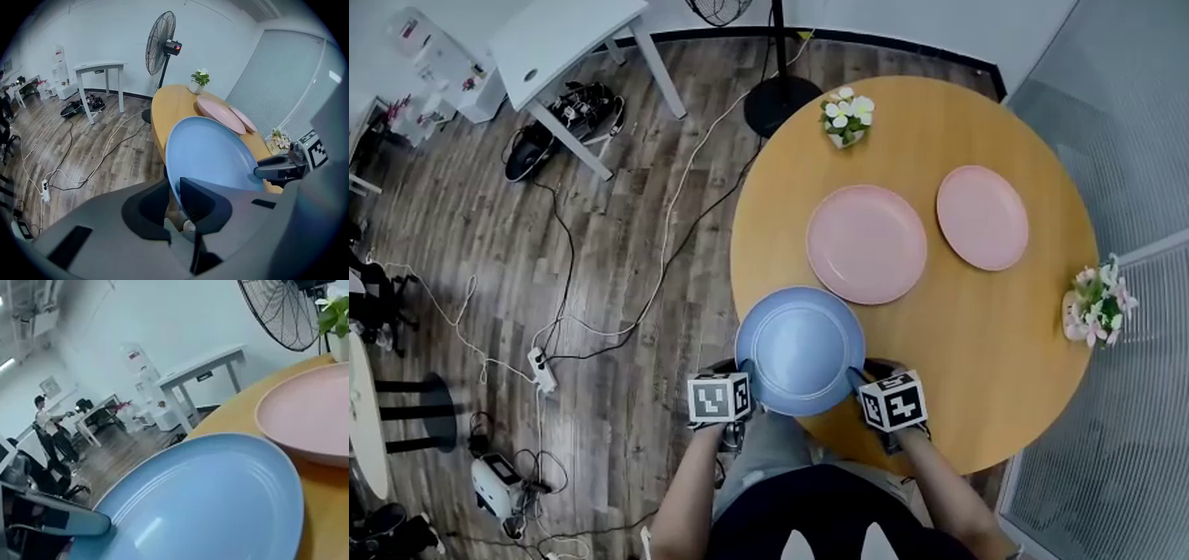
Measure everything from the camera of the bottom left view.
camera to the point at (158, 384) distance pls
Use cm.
~134.7 centimeters
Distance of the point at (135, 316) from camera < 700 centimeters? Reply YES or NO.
YES
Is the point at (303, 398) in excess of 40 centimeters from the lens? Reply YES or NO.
NO
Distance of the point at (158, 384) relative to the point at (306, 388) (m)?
~1.117 meters
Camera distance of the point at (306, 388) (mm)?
~280 millimeters
